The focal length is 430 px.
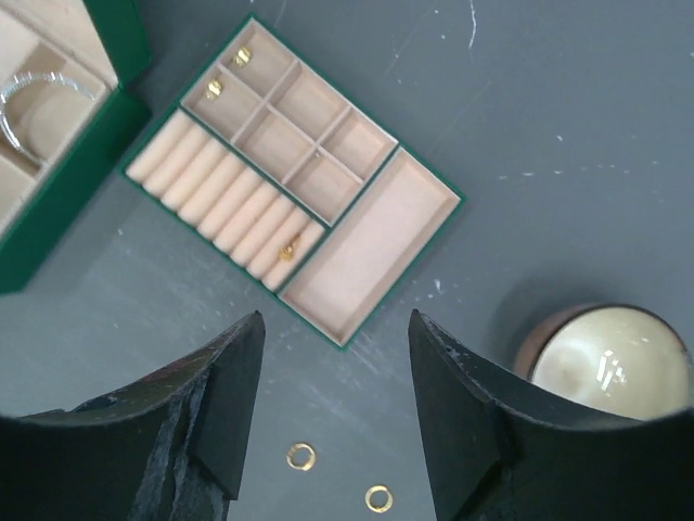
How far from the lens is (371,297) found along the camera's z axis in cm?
34.0

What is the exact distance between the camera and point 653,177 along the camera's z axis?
0.371 meters

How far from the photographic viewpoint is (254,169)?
1.041 ft

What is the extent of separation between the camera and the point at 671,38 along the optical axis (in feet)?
1.210

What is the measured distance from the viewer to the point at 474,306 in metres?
0.357

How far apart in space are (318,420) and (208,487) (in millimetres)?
273

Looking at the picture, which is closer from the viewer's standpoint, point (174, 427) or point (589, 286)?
point (174, 427)

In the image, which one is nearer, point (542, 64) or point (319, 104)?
point (319, 104)

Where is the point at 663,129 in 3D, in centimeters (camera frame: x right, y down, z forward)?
(27.9, -11.8, 37.0)

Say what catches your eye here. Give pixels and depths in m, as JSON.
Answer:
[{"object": "dark table", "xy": [564, 142], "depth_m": 0.362}, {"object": "tan bowl", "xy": [606, 364], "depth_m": 0.345}, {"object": "insert tray", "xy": [374, 244], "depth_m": 0.344}]

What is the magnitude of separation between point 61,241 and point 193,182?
115 millimetres

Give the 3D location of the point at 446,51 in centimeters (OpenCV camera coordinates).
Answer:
(8.2, -17.6, 34.9)

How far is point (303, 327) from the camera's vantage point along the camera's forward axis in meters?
0.345

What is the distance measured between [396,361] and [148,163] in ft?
0.810

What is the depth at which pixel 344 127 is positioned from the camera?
33.8cm

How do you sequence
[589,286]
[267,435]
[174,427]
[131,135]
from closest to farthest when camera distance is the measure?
[174,427], [131,135], [267,435], [589,286]

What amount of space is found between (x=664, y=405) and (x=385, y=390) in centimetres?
21.3

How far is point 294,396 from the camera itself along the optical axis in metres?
0.346
